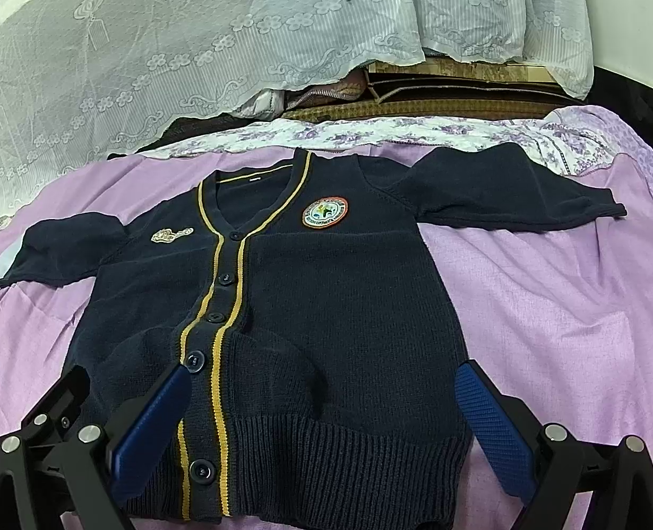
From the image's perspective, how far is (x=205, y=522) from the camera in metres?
0.128

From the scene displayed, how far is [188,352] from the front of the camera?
7.31 inches

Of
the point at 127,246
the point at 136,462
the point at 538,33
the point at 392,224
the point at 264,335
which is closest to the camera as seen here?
the point at 136,462

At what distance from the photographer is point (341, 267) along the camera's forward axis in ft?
0.832

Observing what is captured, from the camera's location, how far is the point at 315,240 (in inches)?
10.66

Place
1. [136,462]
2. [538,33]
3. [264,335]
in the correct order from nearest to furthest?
[136,462], [264,335], [538,33]

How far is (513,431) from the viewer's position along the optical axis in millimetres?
72

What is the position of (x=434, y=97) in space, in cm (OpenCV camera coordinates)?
(22.0, -34.4, 58.9)

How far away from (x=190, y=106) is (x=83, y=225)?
1.451ft

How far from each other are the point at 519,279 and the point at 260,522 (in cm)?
24.9

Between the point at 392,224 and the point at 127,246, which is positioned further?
the point at 127,246

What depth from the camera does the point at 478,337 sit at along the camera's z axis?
20.3 centimetres

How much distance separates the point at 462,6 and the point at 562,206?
472 mm

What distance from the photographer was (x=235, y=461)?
5.51 inches

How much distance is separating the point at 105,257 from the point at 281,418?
0.292m

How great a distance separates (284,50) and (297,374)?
2.006ft

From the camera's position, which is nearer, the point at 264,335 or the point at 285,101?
the point at 264,335

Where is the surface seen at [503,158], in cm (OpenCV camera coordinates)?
(19.9, -12.1, 32.1)

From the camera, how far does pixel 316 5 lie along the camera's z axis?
482 mm

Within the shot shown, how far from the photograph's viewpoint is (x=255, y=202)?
355mm

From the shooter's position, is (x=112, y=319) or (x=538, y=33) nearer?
(x=112, y=319)

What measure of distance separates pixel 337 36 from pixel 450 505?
2.244 feet

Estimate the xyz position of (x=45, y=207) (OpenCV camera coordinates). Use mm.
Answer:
(-583, -124, 493)
